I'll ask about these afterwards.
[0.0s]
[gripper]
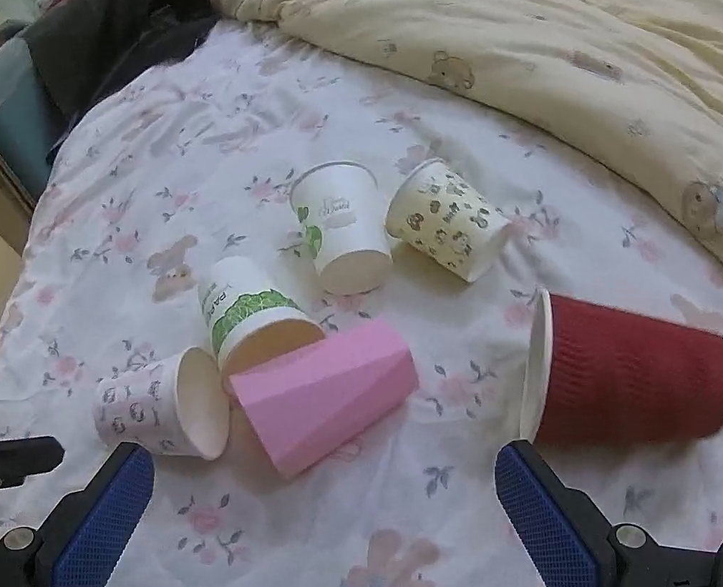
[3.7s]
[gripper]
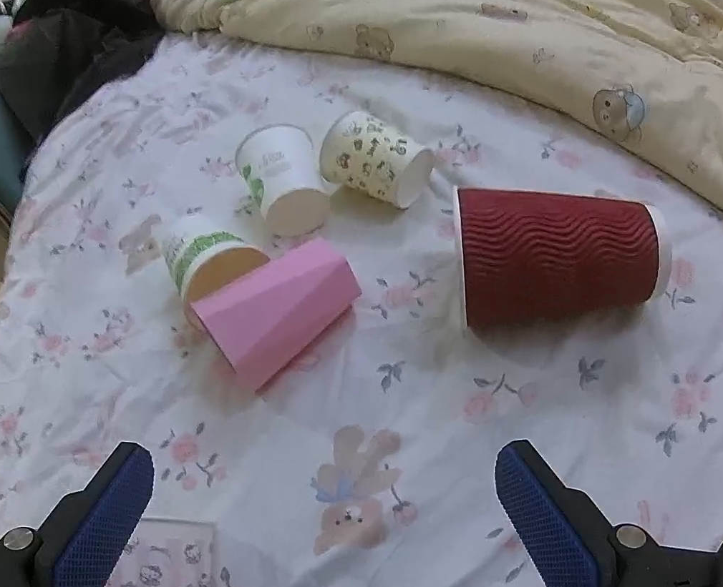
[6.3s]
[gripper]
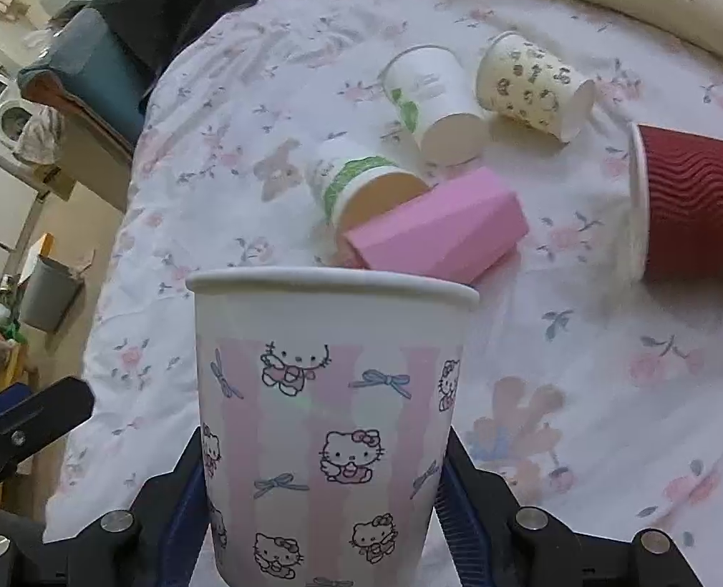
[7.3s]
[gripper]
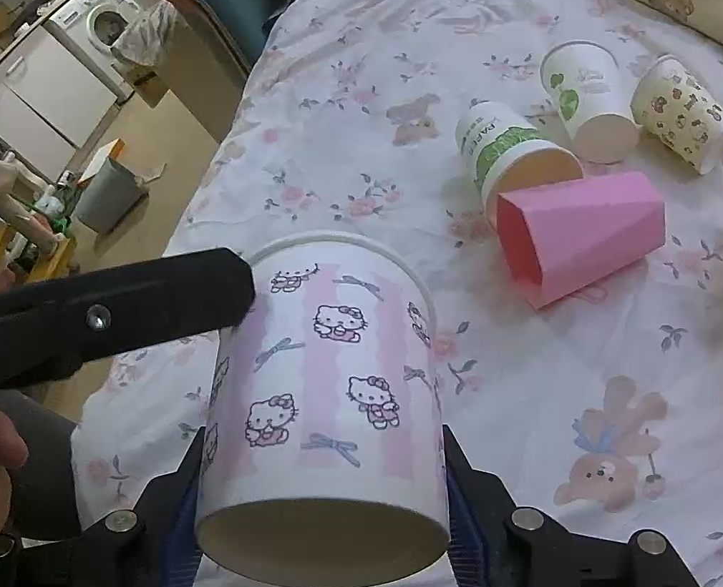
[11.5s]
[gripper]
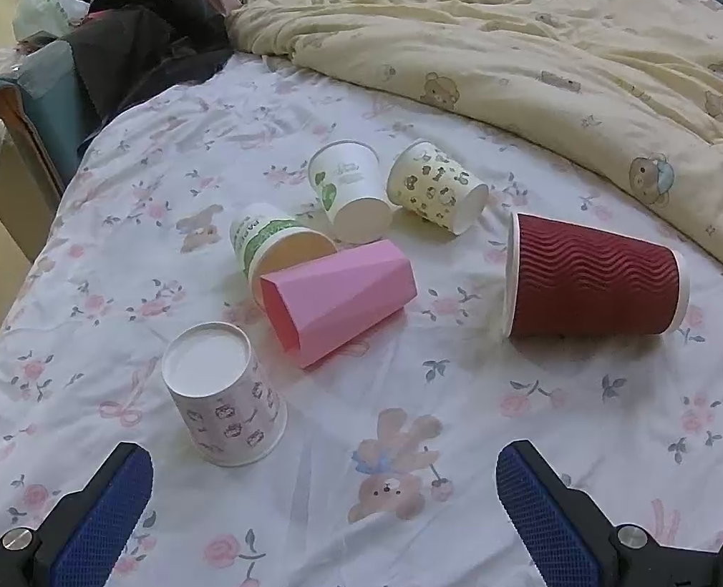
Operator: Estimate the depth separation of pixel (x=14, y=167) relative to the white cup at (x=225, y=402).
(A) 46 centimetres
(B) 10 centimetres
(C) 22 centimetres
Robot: (A) 46 centimetres
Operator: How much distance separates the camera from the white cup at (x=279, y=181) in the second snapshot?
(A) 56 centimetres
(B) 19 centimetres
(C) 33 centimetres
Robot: (C) 33 centimetres
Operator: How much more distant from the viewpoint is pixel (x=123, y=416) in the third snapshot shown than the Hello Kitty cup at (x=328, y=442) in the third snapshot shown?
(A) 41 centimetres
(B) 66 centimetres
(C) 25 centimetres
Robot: (C) 25 centimetres
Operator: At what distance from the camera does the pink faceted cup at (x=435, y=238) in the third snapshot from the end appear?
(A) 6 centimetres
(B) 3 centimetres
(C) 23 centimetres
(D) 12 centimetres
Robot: (C) 23 centimetres
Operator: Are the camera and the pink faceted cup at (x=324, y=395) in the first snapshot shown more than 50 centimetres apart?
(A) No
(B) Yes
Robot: (A) No
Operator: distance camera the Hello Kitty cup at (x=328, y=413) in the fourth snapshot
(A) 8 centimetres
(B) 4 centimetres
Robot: (A) 8 centimetres
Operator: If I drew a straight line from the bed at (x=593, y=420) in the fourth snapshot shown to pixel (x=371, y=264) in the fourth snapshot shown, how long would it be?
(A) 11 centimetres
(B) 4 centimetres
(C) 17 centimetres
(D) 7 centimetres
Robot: (C) 17 centimetres
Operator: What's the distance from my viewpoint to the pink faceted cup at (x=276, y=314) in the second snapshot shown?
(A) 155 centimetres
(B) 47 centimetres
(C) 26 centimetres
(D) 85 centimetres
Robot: (C) 26 centimetres
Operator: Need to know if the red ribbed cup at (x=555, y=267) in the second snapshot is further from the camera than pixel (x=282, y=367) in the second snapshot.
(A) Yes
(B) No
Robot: (B) No
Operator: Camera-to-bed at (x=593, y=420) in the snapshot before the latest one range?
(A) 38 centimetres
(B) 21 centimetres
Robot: (B) 21 centimetres
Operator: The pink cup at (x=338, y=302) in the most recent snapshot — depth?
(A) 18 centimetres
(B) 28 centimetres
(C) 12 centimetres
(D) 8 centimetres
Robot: (B) 28 centimetres
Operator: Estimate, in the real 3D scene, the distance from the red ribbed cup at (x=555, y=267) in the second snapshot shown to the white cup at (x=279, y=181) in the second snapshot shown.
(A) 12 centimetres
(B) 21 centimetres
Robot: (B) 21 centimetres
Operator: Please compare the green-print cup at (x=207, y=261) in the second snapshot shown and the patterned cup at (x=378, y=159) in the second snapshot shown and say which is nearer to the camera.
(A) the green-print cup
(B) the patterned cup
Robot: (A) the green-print cup
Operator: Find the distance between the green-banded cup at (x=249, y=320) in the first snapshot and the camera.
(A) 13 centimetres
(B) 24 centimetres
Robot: (B) 24 centimetres
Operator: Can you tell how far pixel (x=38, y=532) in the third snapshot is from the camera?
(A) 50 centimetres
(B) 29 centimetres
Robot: (B) 29 centimetres
